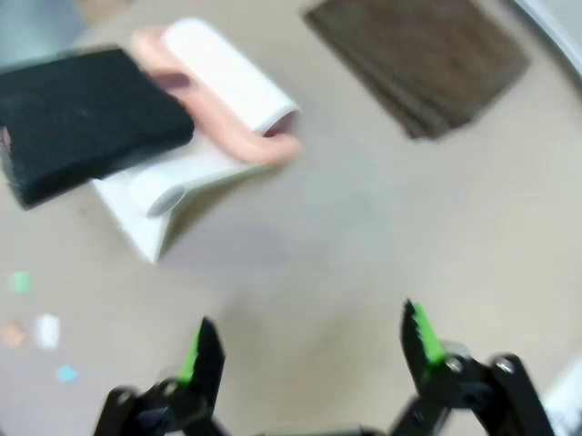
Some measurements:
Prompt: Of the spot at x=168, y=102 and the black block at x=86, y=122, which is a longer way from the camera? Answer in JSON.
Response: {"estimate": "spot at x=168, y=102"}

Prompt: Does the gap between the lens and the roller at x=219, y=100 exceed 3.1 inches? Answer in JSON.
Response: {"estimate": true}

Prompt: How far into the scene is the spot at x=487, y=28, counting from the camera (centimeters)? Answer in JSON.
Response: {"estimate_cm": 24}

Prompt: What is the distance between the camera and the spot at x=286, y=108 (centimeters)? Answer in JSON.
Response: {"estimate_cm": 19}

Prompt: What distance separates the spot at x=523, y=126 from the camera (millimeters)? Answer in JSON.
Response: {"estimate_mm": 245}

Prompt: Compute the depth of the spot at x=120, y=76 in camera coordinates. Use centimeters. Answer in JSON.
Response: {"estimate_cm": 13}

